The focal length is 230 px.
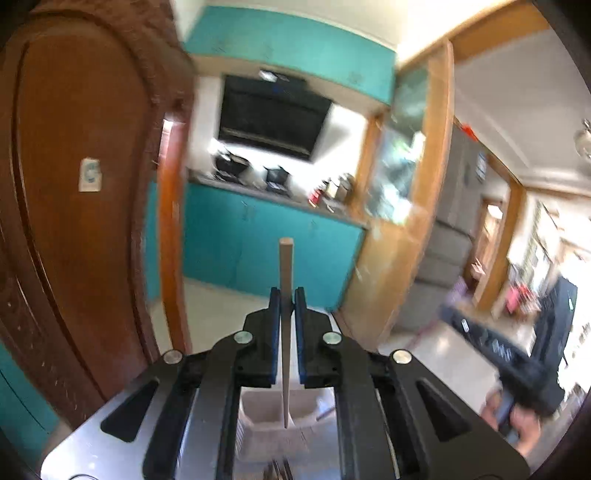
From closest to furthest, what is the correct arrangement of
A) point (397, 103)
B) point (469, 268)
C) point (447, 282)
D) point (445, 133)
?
point (445, 133)
point (397, 103)
point (447, 282)
point (469, 268)

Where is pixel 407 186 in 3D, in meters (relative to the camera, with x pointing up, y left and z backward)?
(0.300, -0.721, -1.184)

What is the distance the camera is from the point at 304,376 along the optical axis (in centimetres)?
6.3

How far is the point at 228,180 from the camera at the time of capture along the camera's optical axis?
1616 mm

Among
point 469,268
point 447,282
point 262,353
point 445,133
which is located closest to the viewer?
point 262,353

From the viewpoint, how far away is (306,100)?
149.3 cm

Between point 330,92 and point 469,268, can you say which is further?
point 469,268

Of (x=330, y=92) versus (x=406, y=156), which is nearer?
(x=406, y=156)

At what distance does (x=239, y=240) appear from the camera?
154.2 centimetres

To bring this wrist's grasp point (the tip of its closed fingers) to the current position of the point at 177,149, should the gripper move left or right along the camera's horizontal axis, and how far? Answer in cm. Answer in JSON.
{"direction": "left", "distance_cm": 14.5}

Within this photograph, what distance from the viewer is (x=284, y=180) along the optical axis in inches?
67.02

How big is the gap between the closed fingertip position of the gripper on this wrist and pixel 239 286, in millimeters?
1561

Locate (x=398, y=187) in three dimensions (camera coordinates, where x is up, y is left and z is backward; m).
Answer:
(0.312, -0.712, -1.284)

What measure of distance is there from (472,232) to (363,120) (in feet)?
4.797

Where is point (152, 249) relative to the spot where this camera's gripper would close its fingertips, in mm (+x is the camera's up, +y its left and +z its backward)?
(-31, 696, -912)

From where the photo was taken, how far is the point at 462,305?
2.706m

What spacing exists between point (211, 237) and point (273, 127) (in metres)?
1.012

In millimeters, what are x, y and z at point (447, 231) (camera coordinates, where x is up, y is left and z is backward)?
(43, -1274, -1450)

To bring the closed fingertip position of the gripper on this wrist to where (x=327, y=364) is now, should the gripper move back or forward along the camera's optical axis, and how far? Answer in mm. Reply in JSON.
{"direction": "back", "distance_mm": 62}

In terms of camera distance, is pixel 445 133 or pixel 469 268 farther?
pixel 469 268

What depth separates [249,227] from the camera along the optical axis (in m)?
1.527

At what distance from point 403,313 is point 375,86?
184.4cm

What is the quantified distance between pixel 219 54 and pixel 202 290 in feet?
6.012

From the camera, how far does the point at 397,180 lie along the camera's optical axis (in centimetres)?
130.7

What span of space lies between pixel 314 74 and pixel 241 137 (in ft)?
2.658

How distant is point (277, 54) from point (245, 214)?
4.210 feet

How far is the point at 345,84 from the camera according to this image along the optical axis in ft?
4.624
